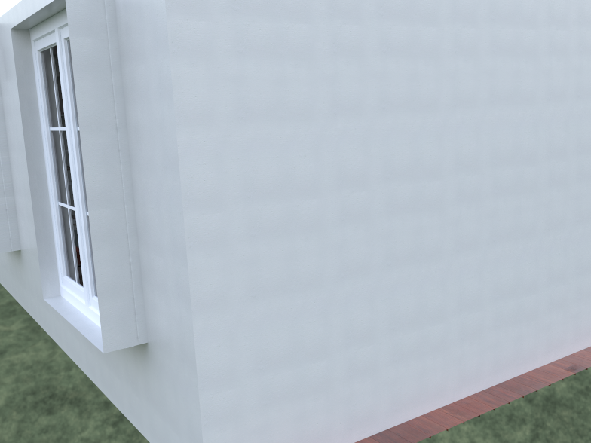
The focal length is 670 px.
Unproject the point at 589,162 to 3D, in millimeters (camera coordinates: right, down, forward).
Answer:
(2230, -449, 5003)

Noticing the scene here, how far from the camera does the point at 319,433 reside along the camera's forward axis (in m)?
3.88

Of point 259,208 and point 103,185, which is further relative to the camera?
point 103,185

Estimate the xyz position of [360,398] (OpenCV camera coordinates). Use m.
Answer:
(0.39, 1.07, 4.02)

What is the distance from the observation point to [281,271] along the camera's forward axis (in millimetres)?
3610

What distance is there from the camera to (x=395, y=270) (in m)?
4.06

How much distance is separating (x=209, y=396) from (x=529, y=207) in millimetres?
2622

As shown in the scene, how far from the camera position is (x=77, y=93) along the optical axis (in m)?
3.61

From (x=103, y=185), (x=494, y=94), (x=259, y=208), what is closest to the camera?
(x=259, y=208)

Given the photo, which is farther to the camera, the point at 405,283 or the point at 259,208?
the point at 405,283

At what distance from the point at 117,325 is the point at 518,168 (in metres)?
2.83

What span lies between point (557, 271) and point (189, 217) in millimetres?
3001

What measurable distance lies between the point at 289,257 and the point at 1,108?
4.57 m

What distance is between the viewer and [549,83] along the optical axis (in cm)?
465

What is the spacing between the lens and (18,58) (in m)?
4.82

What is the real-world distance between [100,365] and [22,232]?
2.49 m

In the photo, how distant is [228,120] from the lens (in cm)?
334

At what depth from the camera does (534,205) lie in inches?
185

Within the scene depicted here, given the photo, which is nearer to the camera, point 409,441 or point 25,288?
point 409,441

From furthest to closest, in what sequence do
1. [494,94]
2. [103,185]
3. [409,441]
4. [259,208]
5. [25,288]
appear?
[25,288]
[494,94]
[409,441]
[103,185]
[259,208]

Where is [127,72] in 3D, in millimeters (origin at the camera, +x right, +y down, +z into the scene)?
(-918, -813, 3655)

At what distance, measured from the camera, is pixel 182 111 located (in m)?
3.20

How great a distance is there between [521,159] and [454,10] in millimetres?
1157
